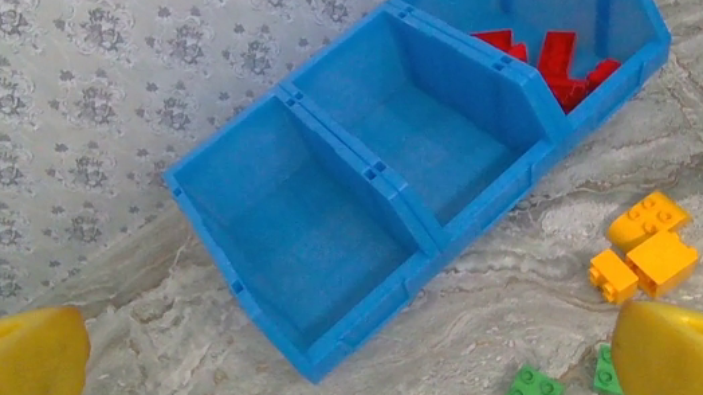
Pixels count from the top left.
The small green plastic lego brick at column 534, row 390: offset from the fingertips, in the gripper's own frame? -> 0.142 m right, 0.266 m down, 0.203 m forward
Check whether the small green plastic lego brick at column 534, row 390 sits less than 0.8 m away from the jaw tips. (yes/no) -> Yes
